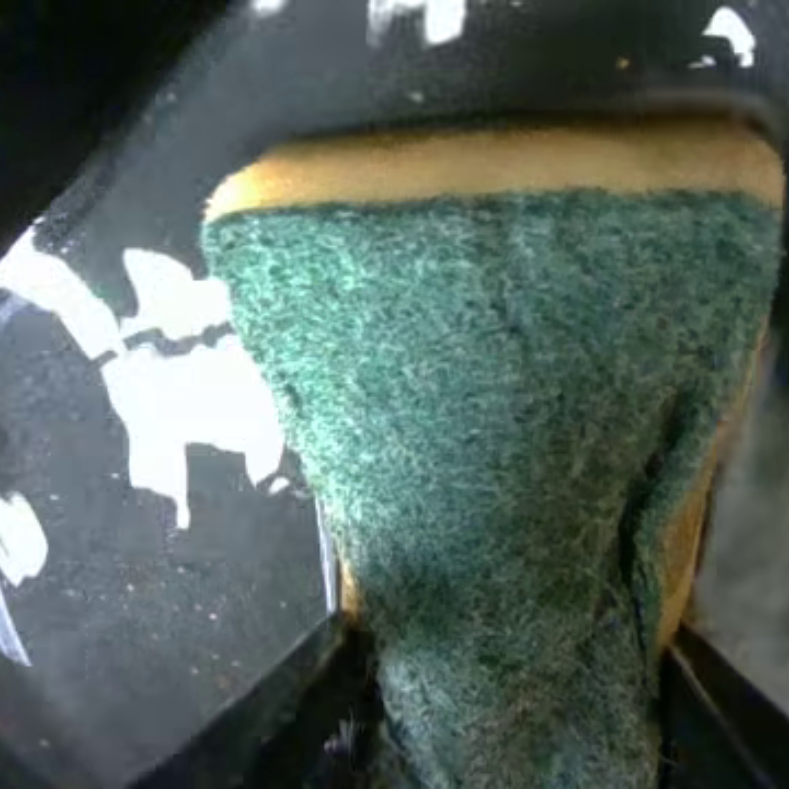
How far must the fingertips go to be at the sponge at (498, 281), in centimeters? 5.2 centimeters.
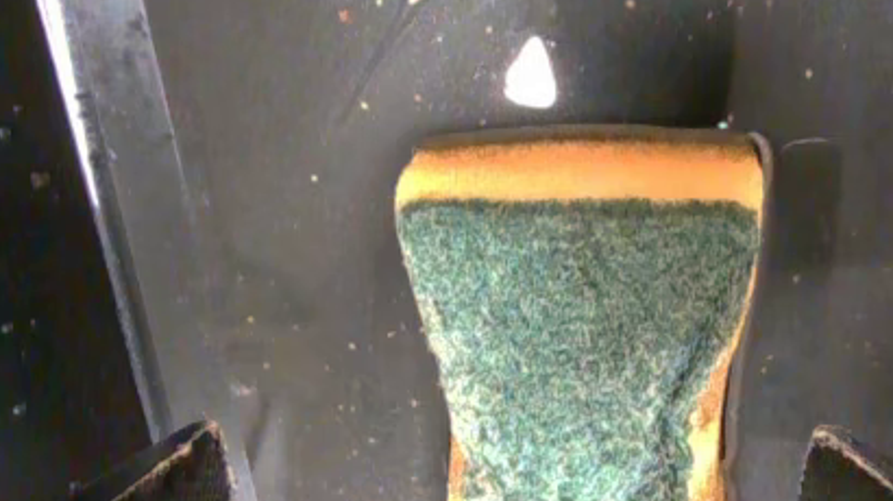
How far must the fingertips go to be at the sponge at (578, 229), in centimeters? 3.3 centimeters.
